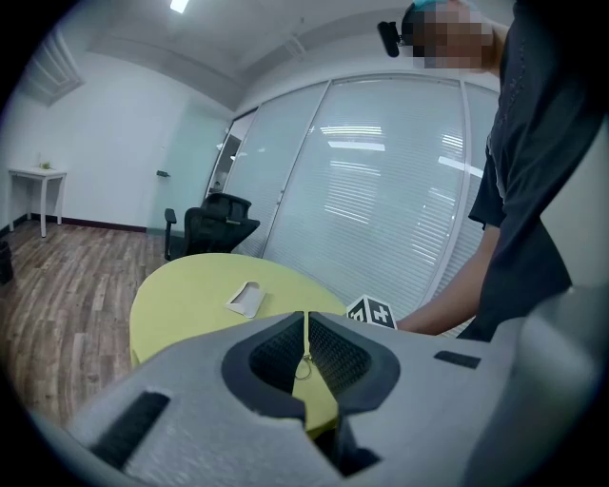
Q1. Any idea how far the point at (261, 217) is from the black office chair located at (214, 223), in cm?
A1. Roughly 47.3 centimeters in a straight line.

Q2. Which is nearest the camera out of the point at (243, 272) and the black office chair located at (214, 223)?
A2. The closer one is the point at (243, 272).

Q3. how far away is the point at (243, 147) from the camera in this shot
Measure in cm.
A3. The point at (243, 147) sits about 158.4 centimeters away.

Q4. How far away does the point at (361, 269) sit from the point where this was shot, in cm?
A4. Its depth is about 73.0 centimeters.

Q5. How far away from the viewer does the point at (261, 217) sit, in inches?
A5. The camera is 47.7 inches from the point at (261, 217).

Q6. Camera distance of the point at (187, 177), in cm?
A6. It's about 188.9 centimeters away.

